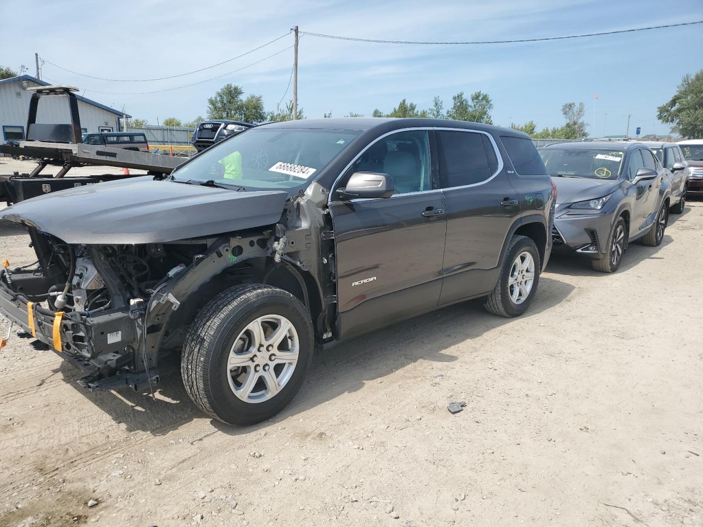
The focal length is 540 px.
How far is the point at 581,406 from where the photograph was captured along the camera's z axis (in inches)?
150

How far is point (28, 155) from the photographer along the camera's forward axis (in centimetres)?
888

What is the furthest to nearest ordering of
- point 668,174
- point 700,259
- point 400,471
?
1. point 668,174
2. point 700,259
3. point 400,471

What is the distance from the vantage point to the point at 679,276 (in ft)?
25.3

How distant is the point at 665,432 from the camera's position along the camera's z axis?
11.5ft

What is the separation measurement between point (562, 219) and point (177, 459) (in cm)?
610

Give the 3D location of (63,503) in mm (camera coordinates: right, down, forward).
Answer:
(-1443, 1203, 2689)

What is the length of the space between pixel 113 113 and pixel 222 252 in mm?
44927

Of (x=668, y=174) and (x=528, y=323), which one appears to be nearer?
(x=528, y=323)

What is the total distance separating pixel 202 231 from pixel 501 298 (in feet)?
11.1

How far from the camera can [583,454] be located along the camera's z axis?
3.22m

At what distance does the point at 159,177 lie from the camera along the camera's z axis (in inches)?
187

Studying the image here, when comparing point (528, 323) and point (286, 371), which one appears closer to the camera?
point (286, 371)

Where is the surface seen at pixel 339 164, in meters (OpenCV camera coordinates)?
(-0.09, -0.69, 3.76)

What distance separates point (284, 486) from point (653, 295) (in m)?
5.70

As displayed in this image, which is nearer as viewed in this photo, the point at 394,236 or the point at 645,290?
the point at 394,236

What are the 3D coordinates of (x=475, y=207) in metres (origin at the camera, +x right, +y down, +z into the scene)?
(1.10, -0.49, 4.76)

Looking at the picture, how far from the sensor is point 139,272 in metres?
3.33

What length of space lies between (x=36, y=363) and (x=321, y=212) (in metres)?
2.63

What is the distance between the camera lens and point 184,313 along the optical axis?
3.37 m

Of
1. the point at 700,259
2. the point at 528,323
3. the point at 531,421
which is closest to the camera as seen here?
the point at 531,421

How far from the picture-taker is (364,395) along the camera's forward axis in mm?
3877

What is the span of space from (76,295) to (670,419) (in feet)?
13.0
